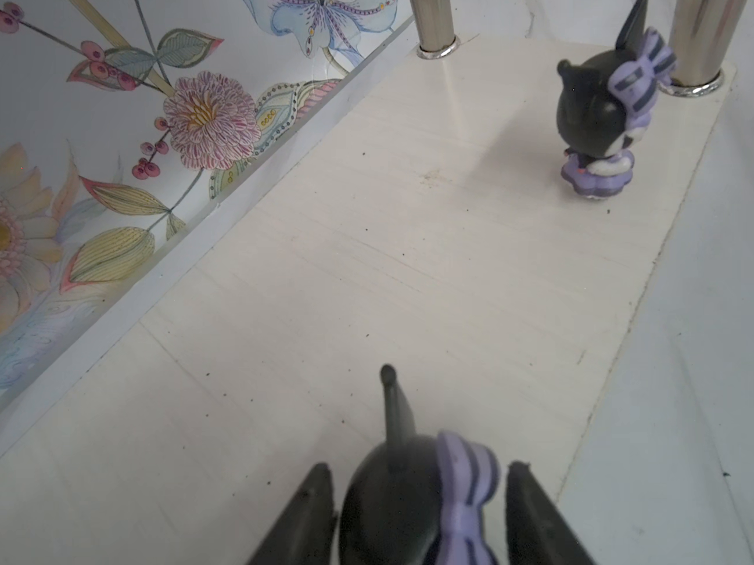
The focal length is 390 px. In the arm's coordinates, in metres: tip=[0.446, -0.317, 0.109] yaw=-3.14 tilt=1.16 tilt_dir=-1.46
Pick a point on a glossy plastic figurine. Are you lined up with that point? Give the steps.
Glossy plastic figurine: pixel (412, 533)
Spot straight below the gripper: (416, 489)
Error right in the picture ≈ 0.004 m
Error up in the picture ≈ -0.010 m
Picture right, in the arm's axes = (cos(yaw), sin(yaw)) = (cos(-3.14), sin(-3.14)) = (-1.000, -0.002)
Picture up, in the arm's axes = (-sin(yaw), cos(yaw)) = (0.002, -1.000)
Move = error right × picture right + error up × picture up = 0.004 × (-1.000, -0.002) + (-0.010) × (0.002, -1.000) = (-0.004, 0.010) m
Goal = tip + move = (0.446, -0.317) + (-0.004, 0.010) = (0.442, -0.307) m
Length of the move = √((-0.004)² + 0.010²) = 0.011 m
Lined up (within 0.02 m)? 0.011 < 0.02, so yes
